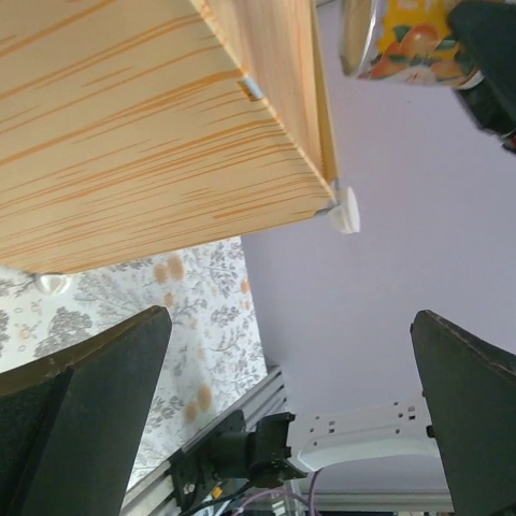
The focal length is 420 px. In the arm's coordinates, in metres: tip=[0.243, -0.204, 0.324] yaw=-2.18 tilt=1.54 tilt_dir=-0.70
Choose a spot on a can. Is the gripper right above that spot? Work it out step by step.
Can: at (395, 40)
Where the gripper would land: left of the picture
Offset right in the picture ≈ -0.006 m, after correcting for the viewing angle (in raw pixels, the point is right of the landing spot)
Offset up in the picture ≈ 0.137 m
Picture right, in the arm's axes = (cos(yaw), sin(yaw)) = (cos(-2.18), sin(-2.18)) = (-0.572, -0.820)
Picture up, in the arm's axes = (-sin(yaw), cos(yaw)) = (0.820, -0.572)
Move = offset right × picture right + offset up × picture up = -0.006 × (-0.572, -0.820) + 0.137 × (0.820, -0.572) = (0.116, -0.073) m
Target = tip + move = (0.243, -0.204) + (0.116, -0.073) = (0.359, -0.277) m
Length of the move = √(0.116² + (-0.073)²) = 0.137 m
Lined up (within 0.02 m)? 0.137 ≥ 0.02, so no
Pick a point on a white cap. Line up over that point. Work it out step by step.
White cap: at (344, 215)
Where the gripper would land: left of the picture
Offset right in the picture ≈ 0.111 m
Offset up in the picture ≈ 0.135 m
Picture right, in the arm's axes = (cos(yaw), sin(yaw)) = (cos(-2.18), sin(-2.18)) = (-0.572, -0.820)
Picture up, in the arm's axes = (-sin(yaw), cos(yaw)) = (0.820, -0.572)
Move = offset right × picture right + offset up × picture up = 0.111 × (-0.572, -0.820) + 0.135 × (0.820, -0.572) = (0.047, -0.168) m
Target = tip + move = (0.243, -0.204) + (0.047, -0.168) = (0.290, -0.372) m
Length of the move = √(0.047² + (-0.168)²) = 0.174 m
Lined up to begin with (within 0.02 m)? 0.174 ≥ 0.02, so no
